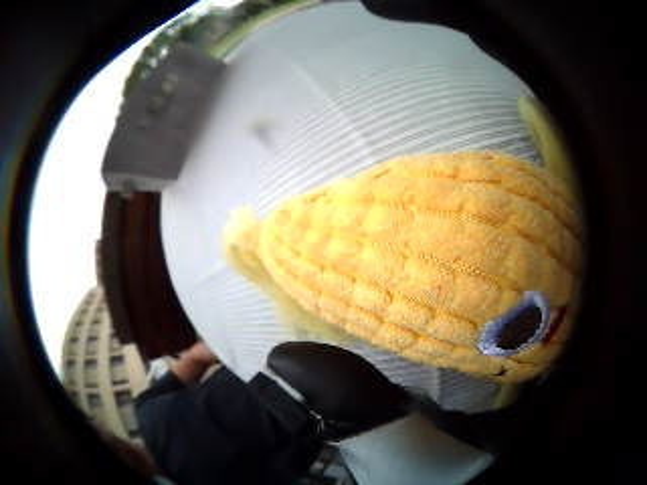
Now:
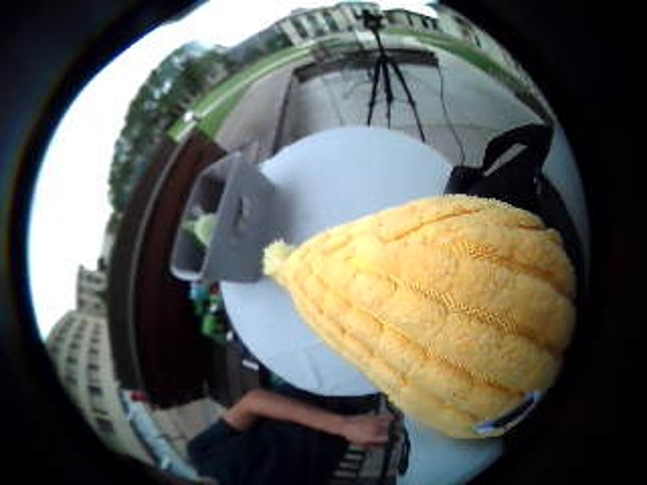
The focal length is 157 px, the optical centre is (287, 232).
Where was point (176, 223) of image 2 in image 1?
hidden
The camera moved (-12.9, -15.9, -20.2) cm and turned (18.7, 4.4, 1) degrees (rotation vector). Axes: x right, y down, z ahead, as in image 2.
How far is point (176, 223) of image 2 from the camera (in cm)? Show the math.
Same point in image 1: hidden, so can't triangulate
Estimated depth ≈ 105.9 cm
